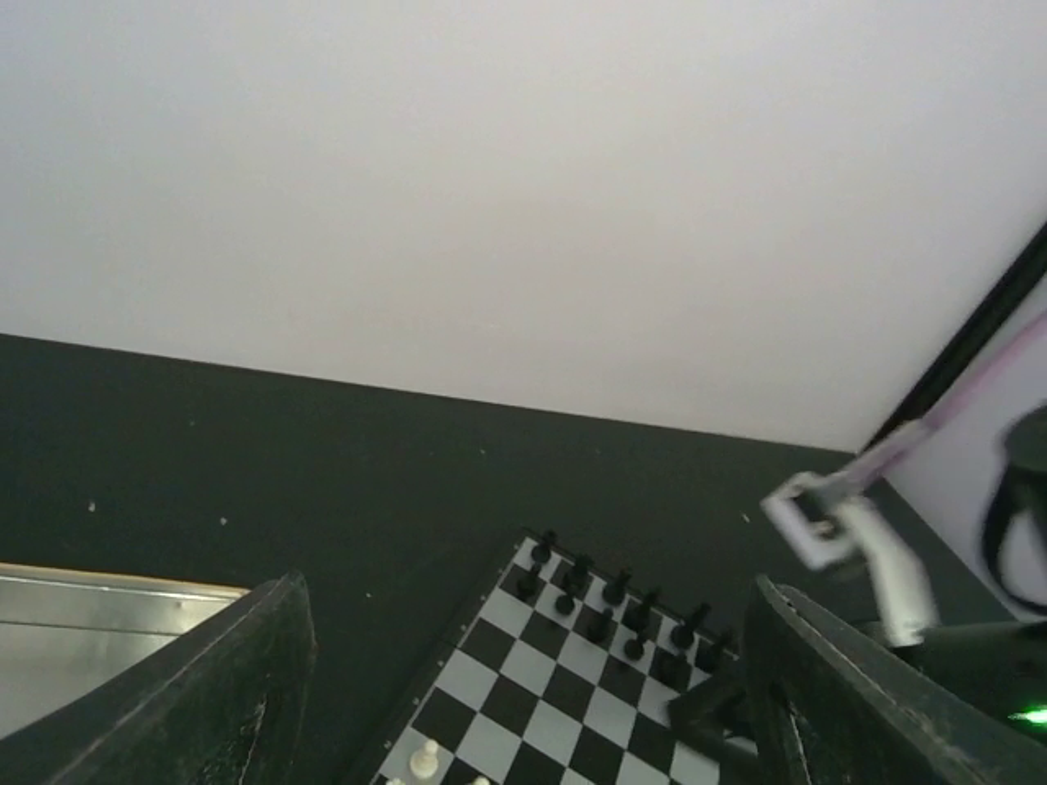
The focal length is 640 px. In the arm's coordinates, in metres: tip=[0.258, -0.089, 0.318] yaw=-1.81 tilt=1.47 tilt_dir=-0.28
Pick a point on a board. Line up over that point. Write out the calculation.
Board: pixel (525, 702)
Going straight down, the gripper lands: below the image
Offset right in the image: about 0.099 m
Offset up in the image: about 0.185 m
Image right, in the arm's axes = (cos(yaw), sin(yaw)) = (cos(-1.81), sin(-1.81)) = (-0.237, -0.972)
Image up, in the arm's axes = (-sin(yaw), cos(yaw)) = (0.972, -0.237)
Move = offset right * image right + offset up * image up = 0.099 * (-0.237, -0.972) + 0.185 * (0.972, -0.237) = (0.156, -0.140) m
New position = tip + move = (0.258, -0.089) + (0.156, -0.140) = (0.414, -0.229) m
Length of the move = sqrt(0.156^2 + (-0.140)^2) = 0.210 m
Already lined up (within 0.02 m)? 0.210 >= 0.02, so no
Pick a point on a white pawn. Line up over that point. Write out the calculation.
White pawn: pixel (422, 761)
Going straight down, the gripper lands: below the image
Offset right in the image: about 0.037 m
Offset up in the image: about 0.135 m
Image right, in the arm's axes = (cos(yaw), sin(yaw)) = (cos(-1.81), sin(-1.81)) = (-0.237, -0.972)
Image up, in the arm's axes = (-sin(yaw), cos(yaw)) = (0.972, -0.237)
Move = offset right * image right + offset up * image up = 0.037 * (-0.237, -0.972) + 0.135 * (0.972, -0.237) = (0.122, -0.068) m
New position = tip + move = (0.258, -0.089) + (0.122, -0.068) = (0.380, -0.157) m
Length of the move = sqrt(0.122^2 + (-0.068)^2) = 0.140 m
Already lined up (within 0.02 m)? 0.140 >= 0.02, so no
